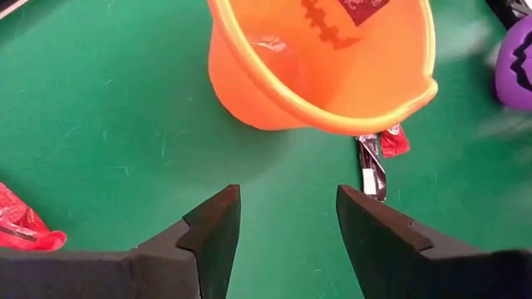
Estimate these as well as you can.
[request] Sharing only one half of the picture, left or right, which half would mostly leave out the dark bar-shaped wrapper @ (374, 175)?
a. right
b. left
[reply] b.
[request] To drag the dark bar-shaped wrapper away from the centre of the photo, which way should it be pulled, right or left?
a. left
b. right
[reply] b.
